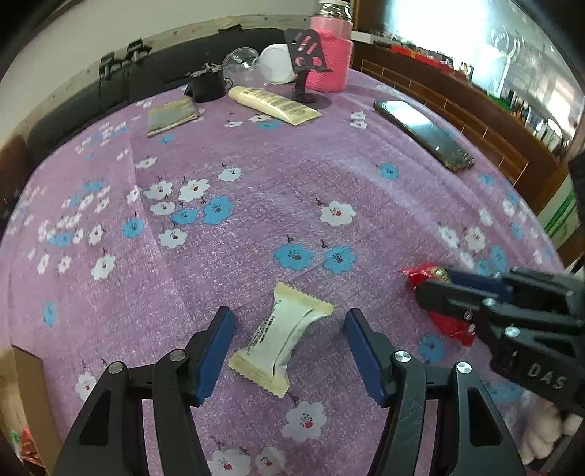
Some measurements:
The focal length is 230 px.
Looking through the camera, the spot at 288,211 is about 163 mm away.
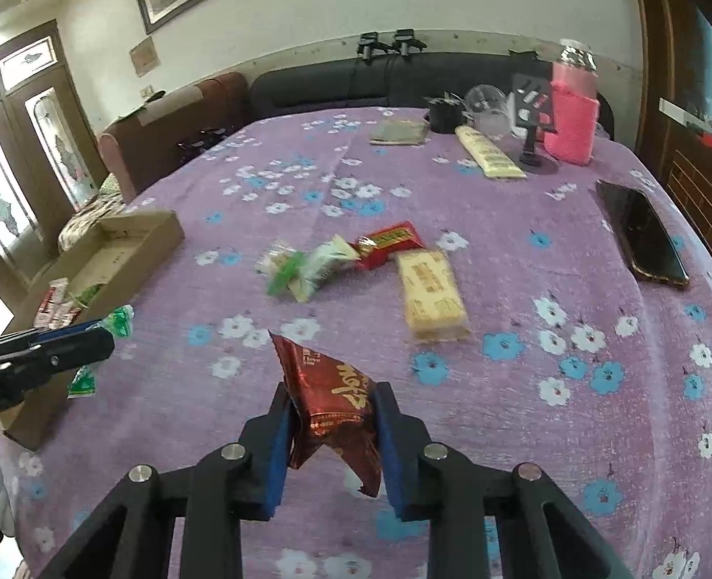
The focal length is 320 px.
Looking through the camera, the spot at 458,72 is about 1104 mm away.
